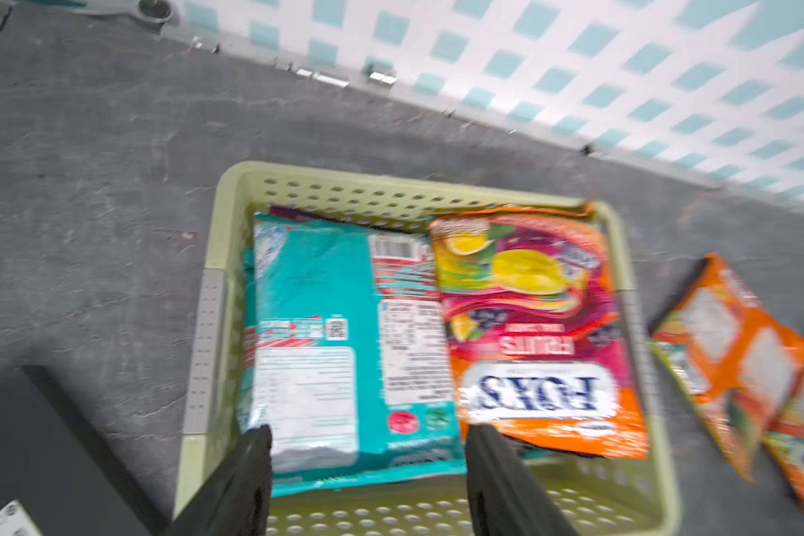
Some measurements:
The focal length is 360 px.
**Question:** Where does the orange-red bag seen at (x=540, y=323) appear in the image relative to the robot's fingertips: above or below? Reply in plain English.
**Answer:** In the image, the orange-red bag seen at (x=540, y=323) is above the robot's fingertips.

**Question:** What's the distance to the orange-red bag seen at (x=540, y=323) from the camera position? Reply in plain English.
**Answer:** In camera coordinates, the orange-red bag seen at (x=540, y=323) has a depth of 240 mm.

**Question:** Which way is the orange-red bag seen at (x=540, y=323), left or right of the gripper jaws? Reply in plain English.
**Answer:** Relative to my fingers, the orange-red bag seen at (x=540, y=323) is on my right.

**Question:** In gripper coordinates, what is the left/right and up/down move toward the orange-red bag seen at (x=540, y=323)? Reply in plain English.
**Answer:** To line the gripper up with the orange-red bag seen at (x=540, y=323) in its own frame, it should move 118 mm right and 64 mm down.

